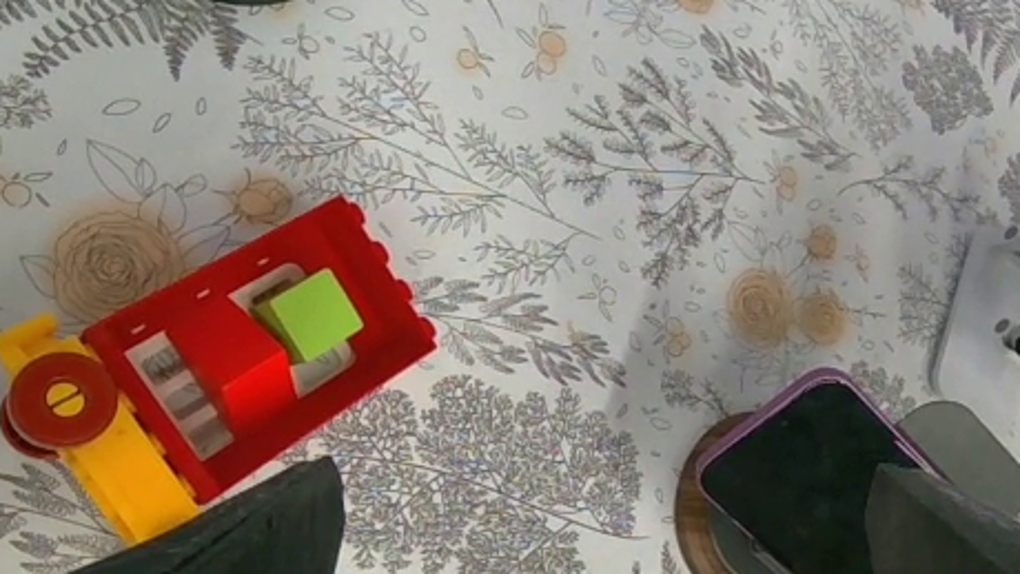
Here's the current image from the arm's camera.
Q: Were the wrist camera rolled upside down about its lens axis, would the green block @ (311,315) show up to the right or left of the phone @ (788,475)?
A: right
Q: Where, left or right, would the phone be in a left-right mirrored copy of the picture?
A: left
